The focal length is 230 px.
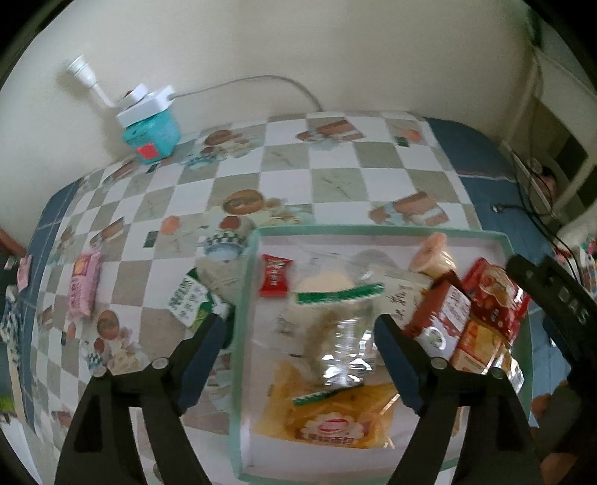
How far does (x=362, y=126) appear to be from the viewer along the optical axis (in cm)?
31.8

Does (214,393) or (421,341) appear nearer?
(421,341)

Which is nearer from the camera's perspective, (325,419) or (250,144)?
(325,419)

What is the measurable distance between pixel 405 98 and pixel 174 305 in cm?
48.3

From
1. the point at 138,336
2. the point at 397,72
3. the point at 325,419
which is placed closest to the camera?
the point at 325,419

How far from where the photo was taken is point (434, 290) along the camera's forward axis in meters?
0.158

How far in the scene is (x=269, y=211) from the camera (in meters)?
0.257

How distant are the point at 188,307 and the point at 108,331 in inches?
5.90

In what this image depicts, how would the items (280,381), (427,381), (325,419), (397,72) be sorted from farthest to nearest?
(397,72) → (280,381) → (325,419) → (427,381)

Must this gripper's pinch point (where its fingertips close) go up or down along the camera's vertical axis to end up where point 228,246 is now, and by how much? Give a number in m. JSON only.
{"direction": "up", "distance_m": 0.045}

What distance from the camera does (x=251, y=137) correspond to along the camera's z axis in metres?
0.331

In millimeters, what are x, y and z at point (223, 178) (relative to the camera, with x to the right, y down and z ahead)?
(-102, -107, 291)

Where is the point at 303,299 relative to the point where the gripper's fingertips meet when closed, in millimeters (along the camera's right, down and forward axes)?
(4, -9, 5)

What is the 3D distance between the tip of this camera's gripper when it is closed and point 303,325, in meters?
0.028

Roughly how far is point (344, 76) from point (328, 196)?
24.0 cm

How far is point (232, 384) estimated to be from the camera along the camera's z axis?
15.4 centimetres

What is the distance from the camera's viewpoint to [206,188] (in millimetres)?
286

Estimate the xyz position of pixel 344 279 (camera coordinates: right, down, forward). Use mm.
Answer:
(37, 19, 181)

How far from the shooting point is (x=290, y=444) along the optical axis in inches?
5.81

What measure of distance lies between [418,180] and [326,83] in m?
0.227

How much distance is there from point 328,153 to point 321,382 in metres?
0.281

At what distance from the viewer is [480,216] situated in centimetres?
23.1

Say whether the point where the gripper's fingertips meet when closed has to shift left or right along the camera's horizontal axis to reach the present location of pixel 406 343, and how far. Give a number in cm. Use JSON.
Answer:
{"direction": "right", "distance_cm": 4.4}

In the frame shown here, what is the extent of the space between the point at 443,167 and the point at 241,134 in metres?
0.325

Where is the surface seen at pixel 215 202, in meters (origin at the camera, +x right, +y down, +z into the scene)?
(-0.104, -0.069, 0.273)

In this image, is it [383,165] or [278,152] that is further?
[278,152]

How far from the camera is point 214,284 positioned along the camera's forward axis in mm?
223
